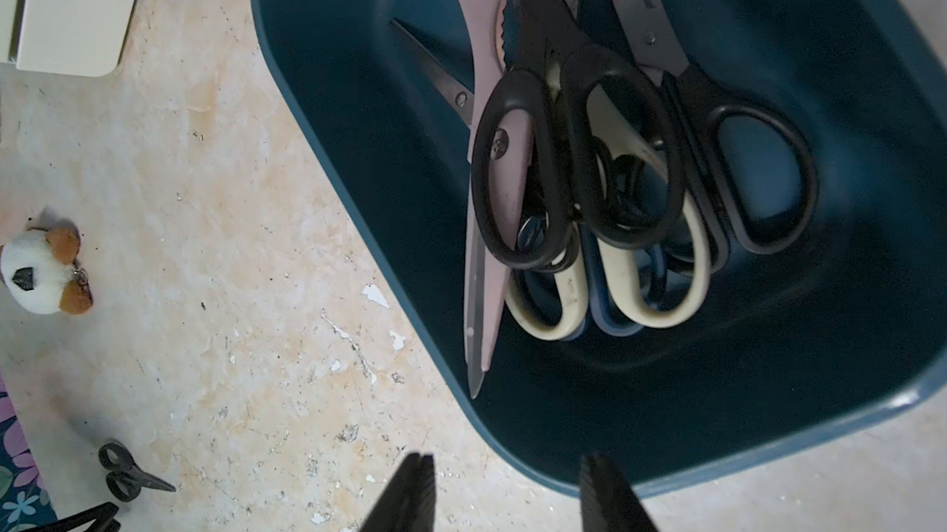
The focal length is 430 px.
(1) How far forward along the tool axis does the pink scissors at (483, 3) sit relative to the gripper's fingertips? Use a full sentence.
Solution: The forward offset of the pink scissors at (483, 3) from the gripper's fingertips along the approach axis is 0.128 metres.
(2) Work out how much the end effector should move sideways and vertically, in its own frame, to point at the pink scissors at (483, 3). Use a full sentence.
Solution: To center the pink scissors at (483, 3) on the tool axis, the gripper moves 0.007 metres to the left and 0.088 metres up.
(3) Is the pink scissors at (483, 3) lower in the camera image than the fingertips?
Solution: No.
